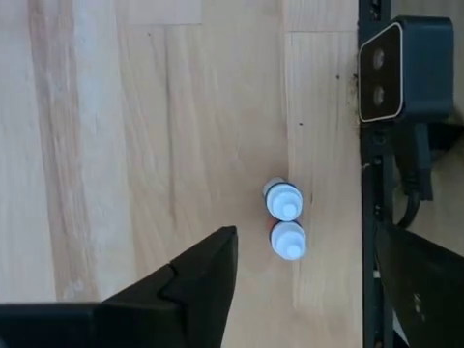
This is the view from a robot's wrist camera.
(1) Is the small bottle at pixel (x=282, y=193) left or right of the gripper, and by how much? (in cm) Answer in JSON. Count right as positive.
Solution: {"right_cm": -0.7}
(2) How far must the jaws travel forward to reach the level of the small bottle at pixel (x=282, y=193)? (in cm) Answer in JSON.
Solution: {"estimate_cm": 3.9}
